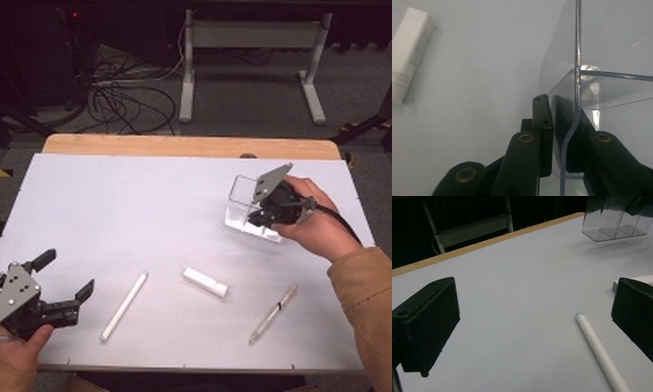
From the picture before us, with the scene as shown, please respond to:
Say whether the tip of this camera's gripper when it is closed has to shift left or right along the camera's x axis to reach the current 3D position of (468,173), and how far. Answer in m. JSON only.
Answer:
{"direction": "left", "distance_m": 0.033}

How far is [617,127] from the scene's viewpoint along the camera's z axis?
0.200 metres

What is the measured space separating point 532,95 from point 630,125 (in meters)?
0.123

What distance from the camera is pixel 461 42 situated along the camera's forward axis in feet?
0.635

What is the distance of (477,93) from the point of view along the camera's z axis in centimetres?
18.4

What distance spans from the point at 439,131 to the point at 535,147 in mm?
135

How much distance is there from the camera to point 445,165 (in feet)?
0.541

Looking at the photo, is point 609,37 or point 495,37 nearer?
point 495,37

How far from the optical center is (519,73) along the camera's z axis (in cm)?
19.6

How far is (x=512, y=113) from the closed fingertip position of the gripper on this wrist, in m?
0.078

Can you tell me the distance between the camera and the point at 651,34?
0.238m

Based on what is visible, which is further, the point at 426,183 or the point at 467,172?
the point at 426,183

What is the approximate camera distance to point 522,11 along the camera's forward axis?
21.4cm

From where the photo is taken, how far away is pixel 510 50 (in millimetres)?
200

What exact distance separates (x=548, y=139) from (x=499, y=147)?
111 mm

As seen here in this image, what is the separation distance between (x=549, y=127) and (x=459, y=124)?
0.407 feet

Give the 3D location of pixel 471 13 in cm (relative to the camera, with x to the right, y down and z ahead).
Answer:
(-5.7, -9.5, 20.3)

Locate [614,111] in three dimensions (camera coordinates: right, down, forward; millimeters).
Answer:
(109, 16, 203)

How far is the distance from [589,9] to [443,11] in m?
0.181

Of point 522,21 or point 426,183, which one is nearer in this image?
point 426,183

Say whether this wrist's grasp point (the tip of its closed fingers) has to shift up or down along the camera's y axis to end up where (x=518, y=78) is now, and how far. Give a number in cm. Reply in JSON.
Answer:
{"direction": "up", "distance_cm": 2.8}

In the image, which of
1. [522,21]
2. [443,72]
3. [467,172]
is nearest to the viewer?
[467,172]

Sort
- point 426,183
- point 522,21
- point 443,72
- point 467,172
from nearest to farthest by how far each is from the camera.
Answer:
point 467,172 < point 426,183 < point 443,72 < point 522,21

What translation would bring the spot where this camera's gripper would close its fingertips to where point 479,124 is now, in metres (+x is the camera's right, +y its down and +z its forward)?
(-0.058, 0.020, 0.066)

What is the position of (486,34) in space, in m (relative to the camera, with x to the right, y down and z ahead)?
(-0.039, -0.070, 0.200)

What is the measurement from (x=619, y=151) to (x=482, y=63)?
16.2 cm

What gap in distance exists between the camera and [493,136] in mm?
177
